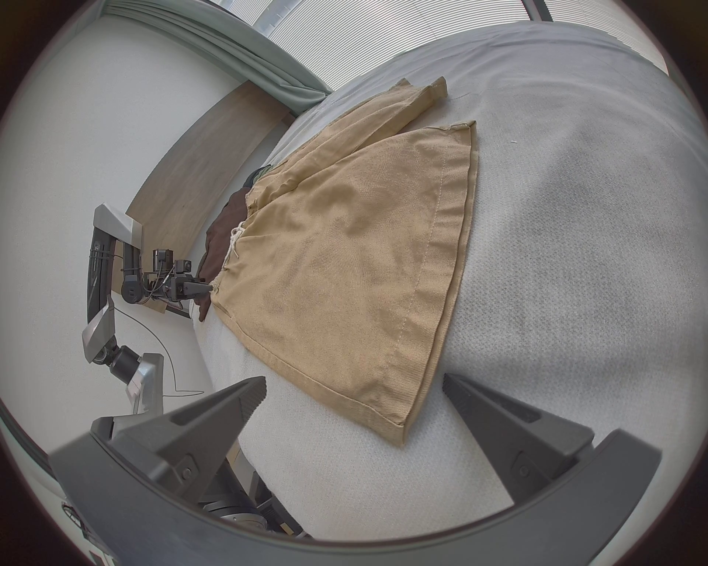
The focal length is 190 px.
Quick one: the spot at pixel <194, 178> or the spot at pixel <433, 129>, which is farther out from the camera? The spot at pixel <194, 178>.
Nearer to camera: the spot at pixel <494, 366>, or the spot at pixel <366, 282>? The spot at pixel <494, 366>.
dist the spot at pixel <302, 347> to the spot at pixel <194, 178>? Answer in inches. Around 44.6 inches.
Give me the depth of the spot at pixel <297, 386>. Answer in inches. Around 5.2 inches.
